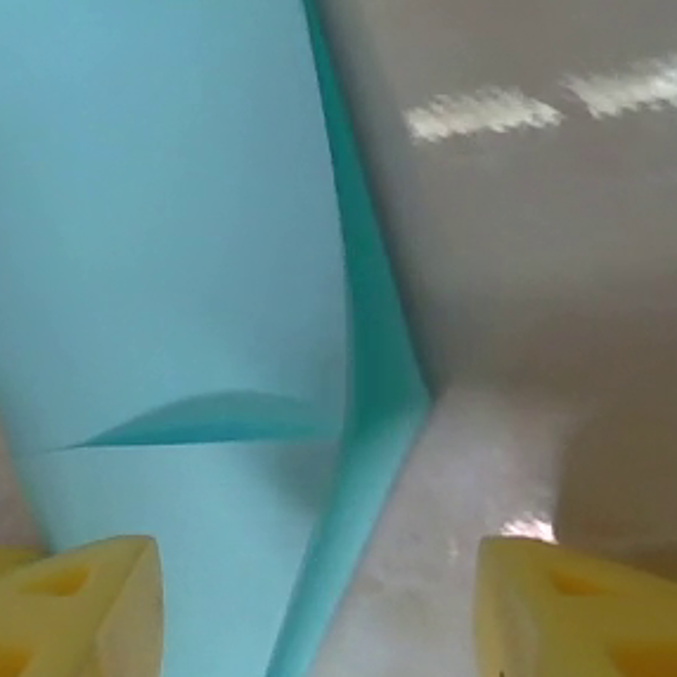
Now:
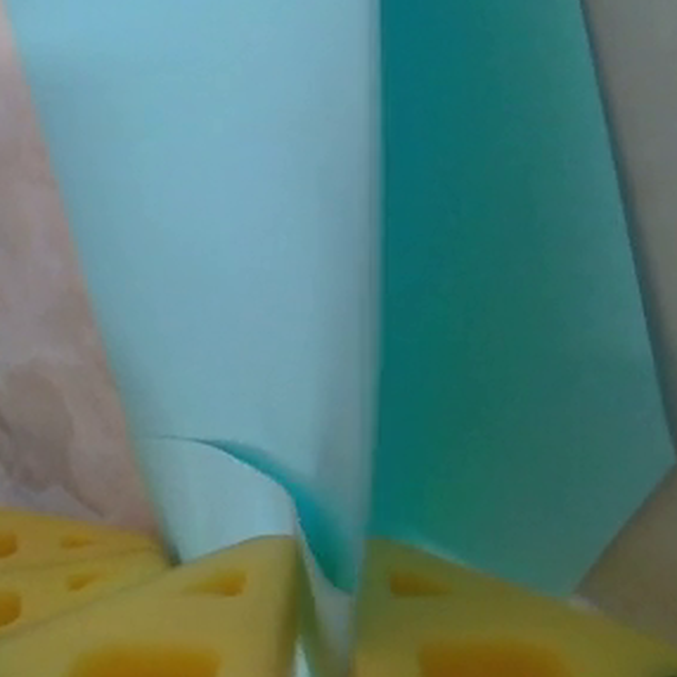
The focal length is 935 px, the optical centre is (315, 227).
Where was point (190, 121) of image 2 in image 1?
[47, 169]
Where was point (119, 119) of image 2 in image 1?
out of view
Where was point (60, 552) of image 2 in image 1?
out of view
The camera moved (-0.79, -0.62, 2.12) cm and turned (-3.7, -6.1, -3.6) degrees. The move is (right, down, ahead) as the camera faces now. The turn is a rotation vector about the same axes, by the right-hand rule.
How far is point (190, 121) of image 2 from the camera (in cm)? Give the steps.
Match in image 1: (47, 169)
Lens distortion: small
Corrected for the turn = (47, 169) rotated by (3.7, 6.1, 3.6) degrees = (156, 97)
Shift in x = 156 − 190 = -34 px
Pixels from centre = 156 − 315 = -159 px
Depth = (focal length × move right − pixels from centre × move ahead) ÷ shift = (935 × (-0.79) − (-159) × 2.12) ÷ (-34) = (-738.65 − (-337.08)) ÷ (-34) = -401.57 ÷ (-34) = 11.8 cm
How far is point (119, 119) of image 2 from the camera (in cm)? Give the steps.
Match in image 1: out of view, so can't triangulate
Depth by eye ≈ 12.9 cm
